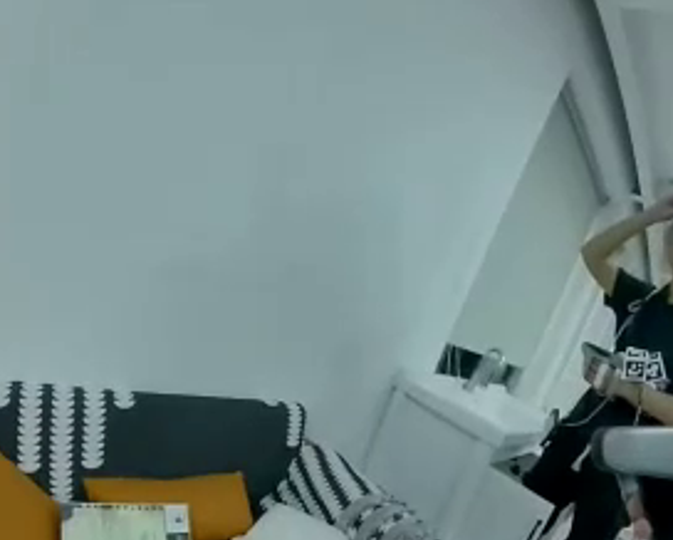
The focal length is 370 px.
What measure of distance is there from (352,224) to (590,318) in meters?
2.797

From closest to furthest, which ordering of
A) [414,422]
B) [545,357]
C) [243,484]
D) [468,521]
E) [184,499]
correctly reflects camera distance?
1. [184,499]
2. [243,484]
3. [468,521]
4. [414,422]
5. [545,357]

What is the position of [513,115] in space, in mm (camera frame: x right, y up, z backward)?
(696, 705, -1506)

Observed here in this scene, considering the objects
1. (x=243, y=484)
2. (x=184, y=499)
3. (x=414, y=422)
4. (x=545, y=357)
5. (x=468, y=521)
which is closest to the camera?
(x=184, y=499)

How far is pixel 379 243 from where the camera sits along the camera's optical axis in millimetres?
1261

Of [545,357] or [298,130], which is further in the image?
[545,357]

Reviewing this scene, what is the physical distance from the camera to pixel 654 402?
0.673 m

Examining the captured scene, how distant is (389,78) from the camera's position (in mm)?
1133

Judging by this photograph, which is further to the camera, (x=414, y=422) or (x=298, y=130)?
(x=414, y=422)

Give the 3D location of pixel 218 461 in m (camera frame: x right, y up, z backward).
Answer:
(-0.334, -0.470, -0.931)

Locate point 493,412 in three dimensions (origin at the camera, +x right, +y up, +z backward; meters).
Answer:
(0.581, -0.535, -1.267)

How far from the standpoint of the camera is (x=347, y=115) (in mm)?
1092

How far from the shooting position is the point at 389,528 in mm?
764

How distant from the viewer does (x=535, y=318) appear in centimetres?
248.0

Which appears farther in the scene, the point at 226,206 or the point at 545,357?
the point at 545,357

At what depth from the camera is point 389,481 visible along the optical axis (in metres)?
1.306

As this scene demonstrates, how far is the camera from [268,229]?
1037mm

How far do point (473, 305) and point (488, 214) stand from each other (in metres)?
0.605

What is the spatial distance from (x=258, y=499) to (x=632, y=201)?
3.456 m

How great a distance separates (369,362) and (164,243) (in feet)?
2.546

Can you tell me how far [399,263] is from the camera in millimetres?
1328

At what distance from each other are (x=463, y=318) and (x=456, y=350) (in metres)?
0.199

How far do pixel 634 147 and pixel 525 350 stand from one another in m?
1.735
